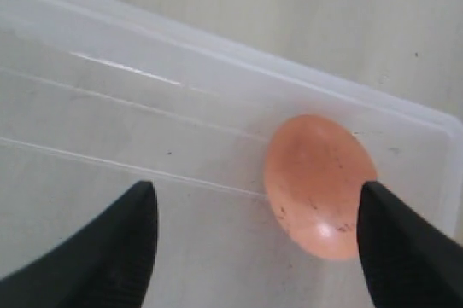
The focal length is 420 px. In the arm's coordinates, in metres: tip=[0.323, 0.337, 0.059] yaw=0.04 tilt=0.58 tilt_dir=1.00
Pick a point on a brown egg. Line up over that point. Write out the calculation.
Brown egg: pixel (319, 167)
Where the gripper would land: (205, 186)
Error right in the image ≈ 0.031 m
Error up in the image ≈ 0.011 m
Image right, in the arm's axes = (cos(yaw), sin(yaw)) = (cos(0.04), sin(0.04)) = (0.999, 0.040)
Image up, in the arm's axes = (-sin(yaw), cos(yaw)) = (-0.040, 0.999)
Move = error right × image right + error up × image up = 0.031 × (0.999, 0.040) + 0.011 × (-0.040, 0.999) = (0.031, 0.012) m
Goal = tip + move = (0.323, 0.337) + (0.031, 0.012) = (0.354, 0.349) m
Length of the move = √(0.031² + 0.012²) = 0.033 m
Lined up before the move (within 0.02 m)? 0.033 ≥ 0.02, so no
